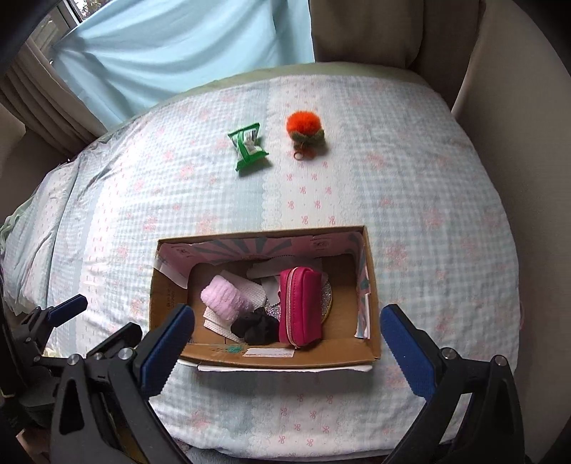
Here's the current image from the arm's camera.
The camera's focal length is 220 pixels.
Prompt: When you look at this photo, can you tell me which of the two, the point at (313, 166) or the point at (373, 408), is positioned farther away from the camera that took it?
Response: The point at (313, 166)

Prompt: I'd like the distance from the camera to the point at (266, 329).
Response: 294 millimeters

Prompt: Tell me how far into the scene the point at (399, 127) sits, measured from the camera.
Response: 415 millimeters

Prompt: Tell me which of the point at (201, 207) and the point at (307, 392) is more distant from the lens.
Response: The point at (201, 207)

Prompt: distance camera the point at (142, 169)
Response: 519 millimeters

